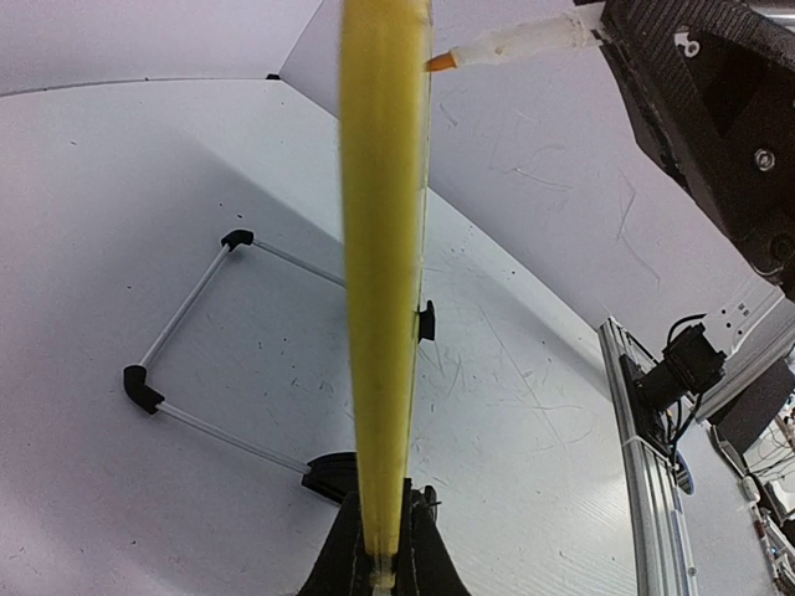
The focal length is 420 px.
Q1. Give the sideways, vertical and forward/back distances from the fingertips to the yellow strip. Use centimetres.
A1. Go 0.0 cm left, 9.3 cm up and 2.8 cm back.

